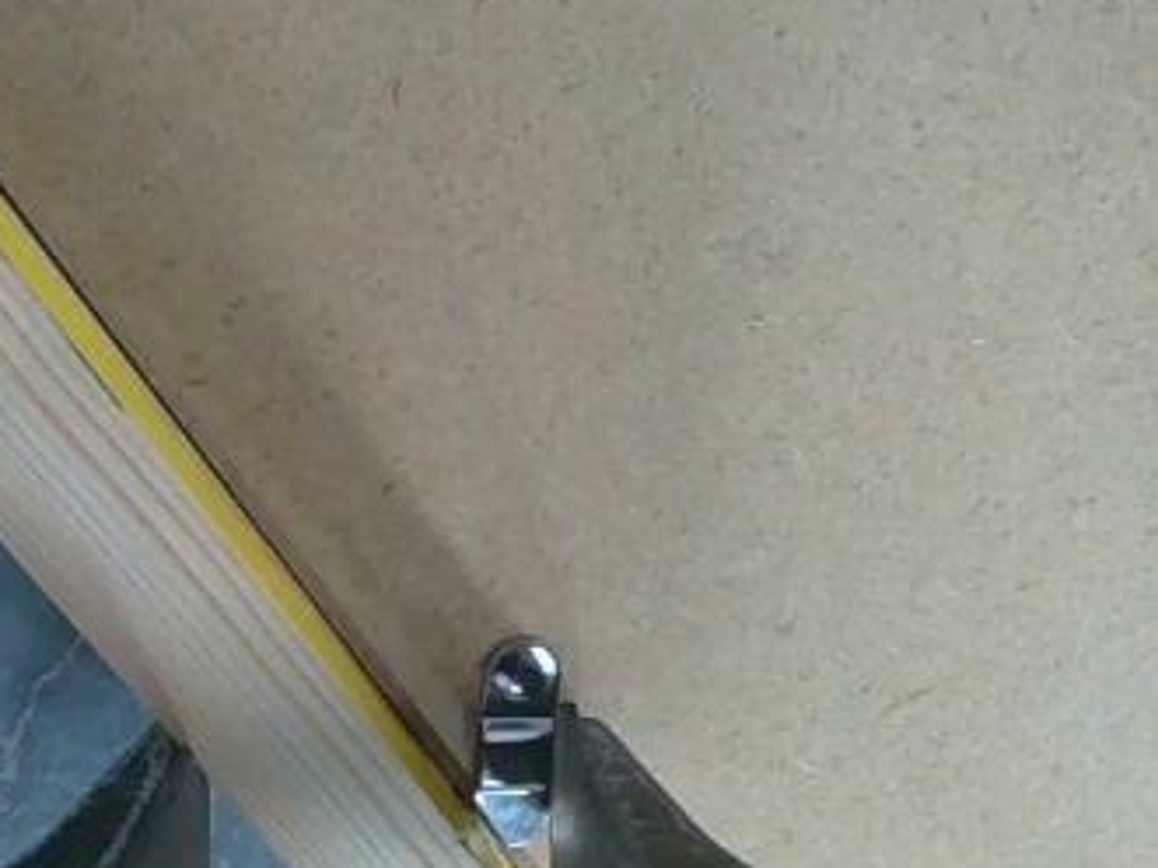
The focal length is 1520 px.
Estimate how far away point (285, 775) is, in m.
0.143
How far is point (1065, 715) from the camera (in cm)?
16.0
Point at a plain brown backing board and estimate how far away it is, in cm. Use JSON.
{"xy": [970, 232], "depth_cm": 13.2}
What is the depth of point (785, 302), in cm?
13.4
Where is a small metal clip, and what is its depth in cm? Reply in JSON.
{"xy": [516, 670], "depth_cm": 14.8}
